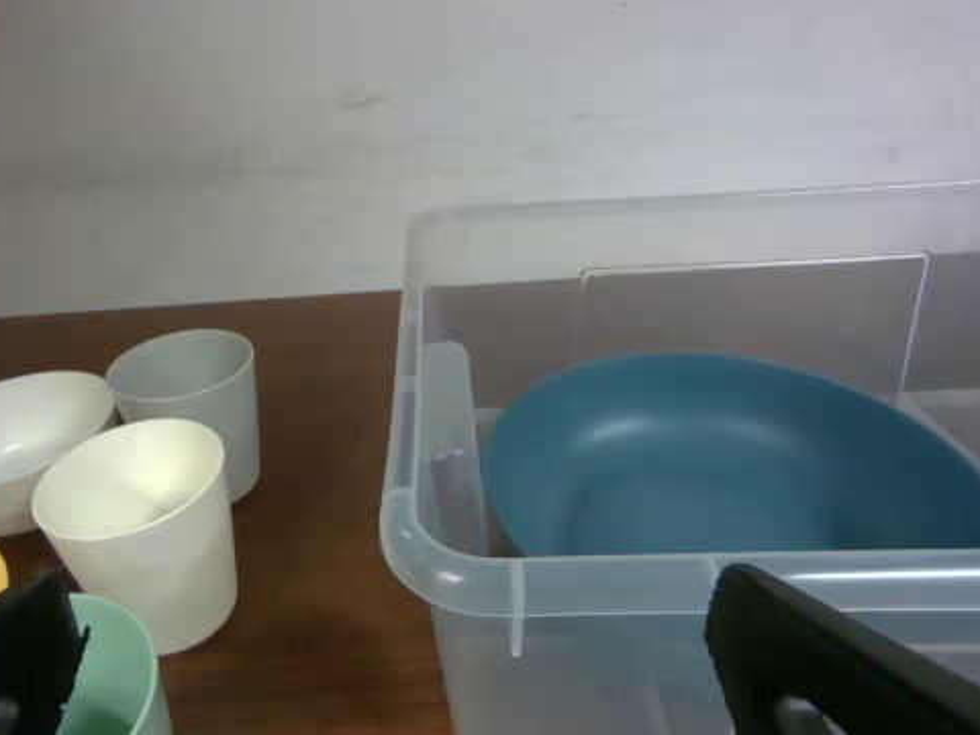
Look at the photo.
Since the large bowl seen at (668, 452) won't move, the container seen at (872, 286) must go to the left in the image to meet it.
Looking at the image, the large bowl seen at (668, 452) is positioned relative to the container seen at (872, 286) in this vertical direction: down.
